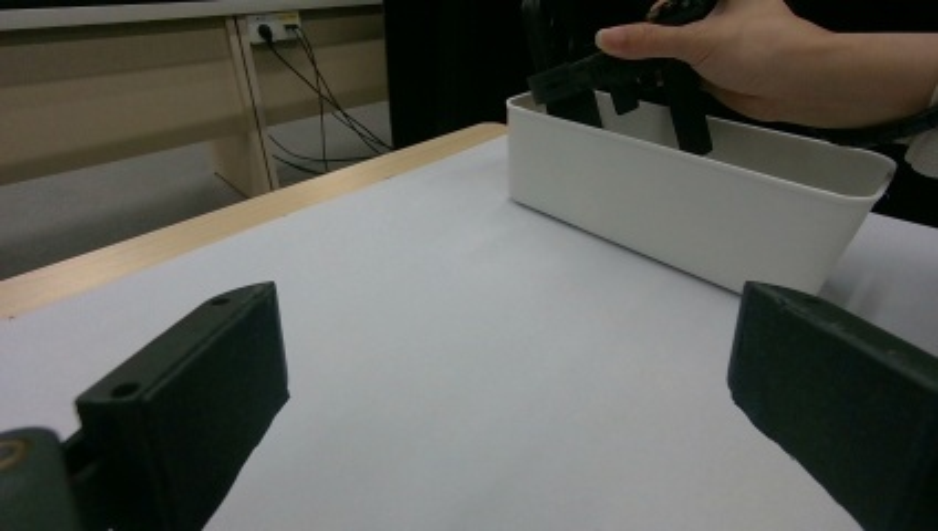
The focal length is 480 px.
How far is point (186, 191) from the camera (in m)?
1.99
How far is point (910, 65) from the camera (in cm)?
27.4
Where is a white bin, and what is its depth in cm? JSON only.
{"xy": [746, 213], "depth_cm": 31.9}
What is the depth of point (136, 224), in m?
1.75
